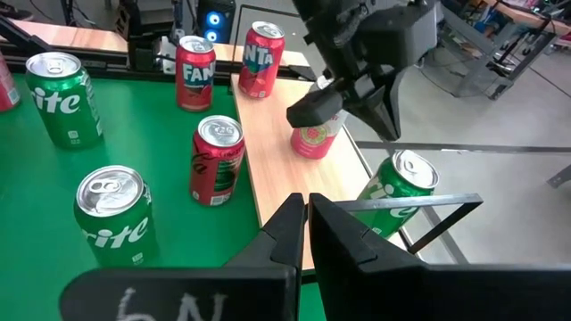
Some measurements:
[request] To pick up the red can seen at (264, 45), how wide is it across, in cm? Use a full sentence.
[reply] The width of the red can seen at (264, 45) is 6.1cm.
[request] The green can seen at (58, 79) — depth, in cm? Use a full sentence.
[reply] The green can seen at (58, 79) is at a depth of 34.2cm.
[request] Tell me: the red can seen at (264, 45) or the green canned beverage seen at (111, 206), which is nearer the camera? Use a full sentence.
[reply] The red can seen at (264, 45) and the green canned beverage seen at (111, 206) differ in depth, and the closer of them is the green canned beverage.
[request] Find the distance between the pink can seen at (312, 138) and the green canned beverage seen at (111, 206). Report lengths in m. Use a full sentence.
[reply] The vector from the pink can seen at (312, 138) to the green canned beverage seen at (111, 206) has a length of 0.271m.
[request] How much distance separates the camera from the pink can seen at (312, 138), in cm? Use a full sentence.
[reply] Measured from the camera, the pink can seen at (312, 138) is 42.8cm away.
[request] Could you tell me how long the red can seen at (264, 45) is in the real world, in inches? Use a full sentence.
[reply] The estimated length of the red can seen at (264, 45) is 5.0in.
